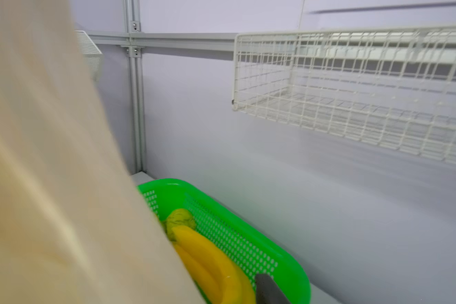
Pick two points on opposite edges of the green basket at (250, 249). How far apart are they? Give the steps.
Physical size ≈ 36.7 cm
Opposite edges: (147, 182), (310, 293)
Size in pixels = sqrt((310 - 147)^2 + (293 - 182)^2) = 197 px
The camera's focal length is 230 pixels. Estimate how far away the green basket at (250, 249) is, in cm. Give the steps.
Distance from the camera = focal length * physical size / size in pixels = 230 * 36.7 / 197 = 42.8 cm
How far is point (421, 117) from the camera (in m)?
0.288
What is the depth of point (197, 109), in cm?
57.6
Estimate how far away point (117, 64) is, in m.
0.676
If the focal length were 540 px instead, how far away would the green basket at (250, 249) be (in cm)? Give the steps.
Distance from the camera = focal length * physical size / size in pixels = 540 * 36.7 / 197 = 100.6 cm
